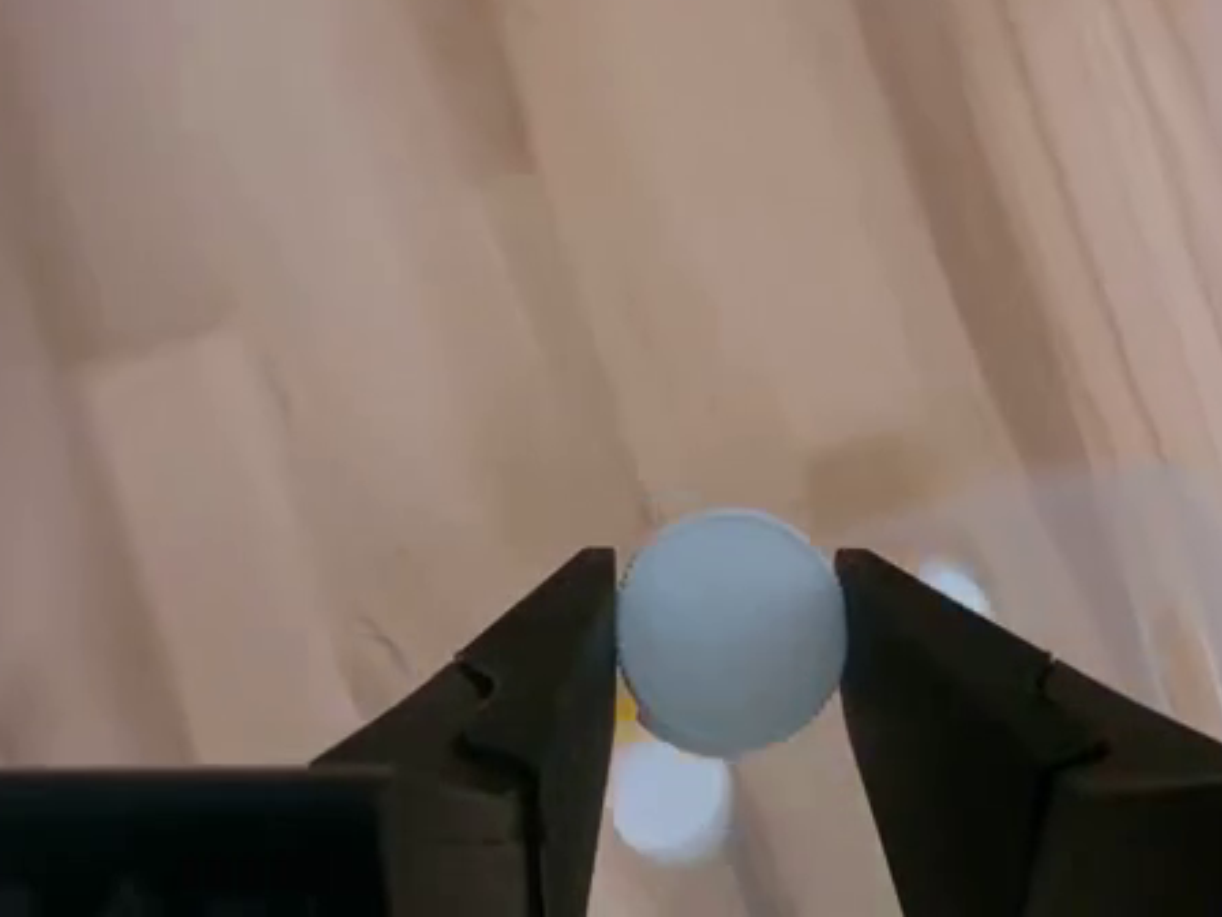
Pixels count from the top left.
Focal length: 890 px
A grasp on the round white cap @ (732, 601) requires a jaw opening of about 23 mm.
The depth at the round white cap @ (732, 601) is 89 mm.
